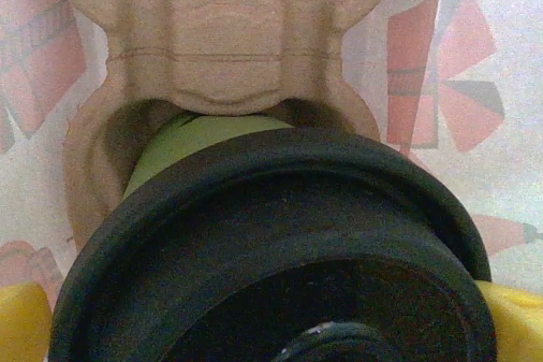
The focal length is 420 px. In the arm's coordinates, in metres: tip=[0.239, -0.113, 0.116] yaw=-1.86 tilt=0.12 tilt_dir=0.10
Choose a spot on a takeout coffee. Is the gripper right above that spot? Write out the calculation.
Takeout coffee: at (273, 265)
Spot straight below the gripper: (248, 303)
Gap right in the image ≈ 0.005 m
Gap up in the image ≈ 0.025 m
Image right, in the arm's axes = (cos(yaw), sin(yaw)) = (cos(-1.86), sin(-1.86)) = (-0.285, -0.958)
Image up, in the arm's axes = (-sin(yaw), cos(yaw)) = (0.958, -0.285)
Move = gap right × image right + gap up × image up = 0.005 × (-0.285, -0.958) + 0.025 × (0.958, -0.285) = (0.023, -0.012) m
New position = tip + move = (0.239, -0.113) + (0.023, -0.012) = (0.262, -0.125) m
Length of the move = √(0.023² + (-0.012)²) = 0.026 m
Lined up (within 0.02 m)? 0.026 ≥ 0.02, so no
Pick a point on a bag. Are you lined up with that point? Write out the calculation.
Bag: at (530, 104)
Spot straight below the gripper: (248, 303)
Gap right in the image ≈ 0.113 m
Gap up in the image ≈ 0.021 m
Image right, in the arm's axes = (cos(yaw), sin(yaw)) = (cos(-1.86), sin(-1.86)) = (-0.285, -0.958)
Image up, in the arm's axes = (-sin(yaw), cos(yaw)) = (0.958, -0.285)
Move = gap right × image right + gap up × image up = 0.113 × (-0.285, -0.958) + 0.021 × (0.958, -0.285) = (-0.012, -0.114) m
New position = tip + move = (0.239, -0.113) + (-0.012, -0.114) = (0.227, -0.227) m
Length of the move = √((-0.012)² + (-0.114)²) = 0.115 m
Lined up (within 0.02 m)? 0.115 ≥ 0.02, so no
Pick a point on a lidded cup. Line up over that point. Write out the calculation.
Lidded cup: at (273, 244)
Spot straight below the gripper: (248, 303)
Gap right in the image ≈ 0.004 m
Gap up in the image ≈ 0.027 m
Image right, in the arm's axes = (cos(yaw), sin(yaw)) = (cos(-1.86), sin(-1.86)) = (-0.285, -0.958)
Image up, in the arm's axes = (-sin(yaw), cos(yaw)) = (0.958, -0.285)
Move = gap right × image right + gap up × image up = 0.004 × (-0.285, -0.958) + 0.027 × (0.958, -0.285) = (0.025, -0.012) m
New position = tip + move = (0.239, -0.113) + (0.025, -0.012) = (0.264, -0.125) m
Length of the move = √(0.025² + (-0.012)²) = 0.028 m
Lined up before moving (within 0.02 m)? 0.028 ≥ 0.02, so no
